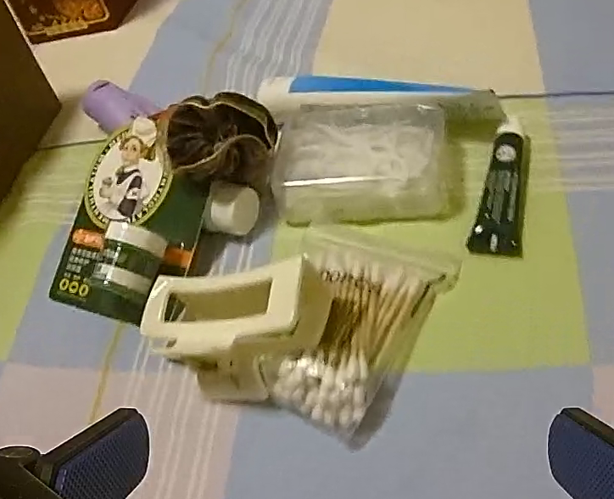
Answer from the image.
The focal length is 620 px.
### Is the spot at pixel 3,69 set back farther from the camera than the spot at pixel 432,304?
yes

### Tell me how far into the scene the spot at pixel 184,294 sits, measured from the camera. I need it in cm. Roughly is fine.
27cm

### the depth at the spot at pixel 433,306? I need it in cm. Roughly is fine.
28cm

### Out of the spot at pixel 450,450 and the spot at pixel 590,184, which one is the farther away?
the spot at pixel 590,184

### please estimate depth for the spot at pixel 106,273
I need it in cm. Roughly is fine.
29cm

